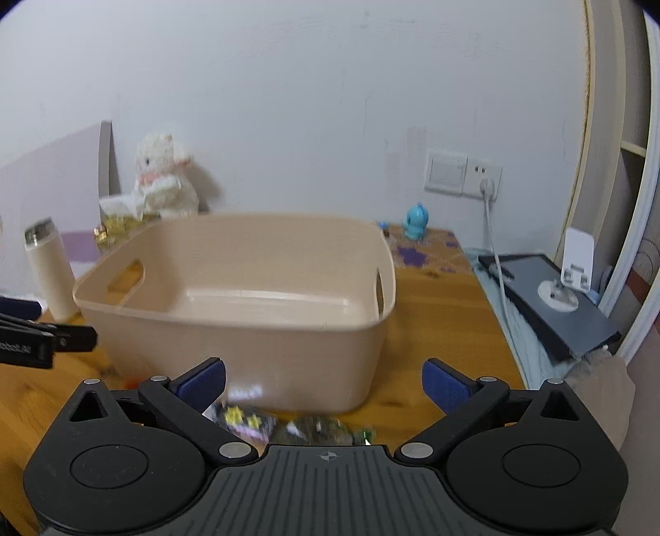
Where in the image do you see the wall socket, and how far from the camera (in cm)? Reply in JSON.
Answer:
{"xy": [464, 175], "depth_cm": 59.1}

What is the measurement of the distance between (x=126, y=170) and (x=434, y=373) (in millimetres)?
867

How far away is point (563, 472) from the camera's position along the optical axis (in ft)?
0.131

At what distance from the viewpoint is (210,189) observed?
0.672 metres

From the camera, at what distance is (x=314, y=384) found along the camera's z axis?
0.230m

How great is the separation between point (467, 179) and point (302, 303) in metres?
0.464

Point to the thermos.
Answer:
(52, 276)

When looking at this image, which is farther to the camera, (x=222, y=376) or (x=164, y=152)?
(x=164, y=152)

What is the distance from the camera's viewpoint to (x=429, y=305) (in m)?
0.418

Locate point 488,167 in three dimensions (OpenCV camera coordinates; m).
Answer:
(0.346, -0.266, 0.573)

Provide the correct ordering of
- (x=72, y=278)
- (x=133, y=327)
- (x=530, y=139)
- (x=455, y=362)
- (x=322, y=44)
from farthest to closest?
(x=530, y=139)
(x=322, y=44)
(x=72, y=278)
(x=455, y=362)
(x=133, y=327)

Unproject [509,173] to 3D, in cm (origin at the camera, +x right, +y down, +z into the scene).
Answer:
(40.2, -26.0, 57.3)

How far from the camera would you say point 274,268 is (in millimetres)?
398

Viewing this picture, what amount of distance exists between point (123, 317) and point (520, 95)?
767mm

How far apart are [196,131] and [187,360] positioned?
59.1 cm

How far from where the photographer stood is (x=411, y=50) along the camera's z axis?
46.0 centimetres

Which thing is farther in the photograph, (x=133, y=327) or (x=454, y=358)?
(x=454, y=358)

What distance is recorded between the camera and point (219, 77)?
520mm

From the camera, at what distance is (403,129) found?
1.835 feet
